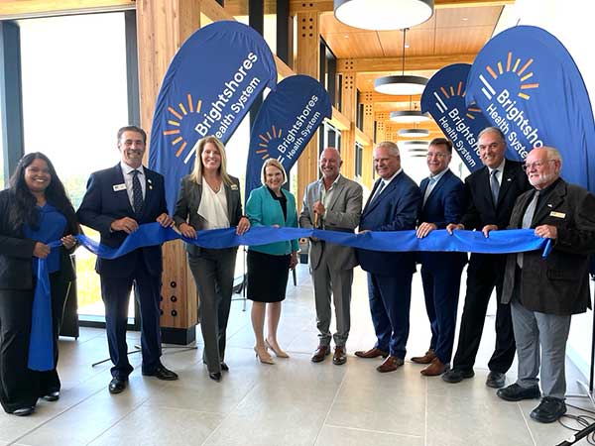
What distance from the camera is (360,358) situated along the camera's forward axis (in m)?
3.96

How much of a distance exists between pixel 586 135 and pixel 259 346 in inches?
106

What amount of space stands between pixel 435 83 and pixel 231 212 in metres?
2.80

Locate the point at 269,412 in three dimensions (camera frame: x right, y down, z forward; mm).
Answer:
(-168, 1132, 2980)

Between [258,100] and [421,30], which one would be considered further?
[421,30]

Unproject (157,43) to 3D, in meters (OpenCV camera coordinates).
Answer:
(-1.17, -1.49, 4.15)

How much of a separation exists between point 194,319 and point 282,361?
0.96 metres

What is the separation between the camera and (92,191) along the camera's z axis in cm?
326

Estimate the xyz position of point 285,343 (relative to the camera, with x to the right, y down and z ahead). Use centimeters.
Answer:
(-11, 105, 434)

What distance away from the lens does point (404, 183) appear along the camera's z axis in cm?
356

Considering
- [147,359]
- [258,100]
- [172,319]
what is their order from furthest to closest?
[258,100] > [172,319] > [147,359]

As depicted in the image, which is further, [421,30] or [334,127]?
[334,127]

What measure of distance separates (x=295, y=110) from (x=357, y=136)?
9257 millimetres

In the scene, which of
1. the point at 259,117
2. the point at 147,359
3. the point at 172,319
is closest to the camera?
the point at 147,359

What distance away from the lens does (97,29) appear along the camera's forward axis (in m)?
4.68

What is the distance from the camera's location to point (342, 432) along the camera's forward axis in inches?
108

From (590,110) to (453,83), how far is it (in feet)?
6.89

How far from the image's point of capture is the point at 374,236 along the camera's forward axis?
355cm

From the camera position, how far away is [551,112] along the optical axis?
328 centimetres

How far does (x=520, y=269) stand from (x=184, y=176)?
90.7 inches

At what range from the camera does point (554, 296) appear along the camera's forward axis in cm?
280

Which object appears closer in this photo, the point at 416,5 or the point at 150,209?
the point at 150,209

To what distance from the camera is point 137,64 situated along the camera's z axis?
4469 mm
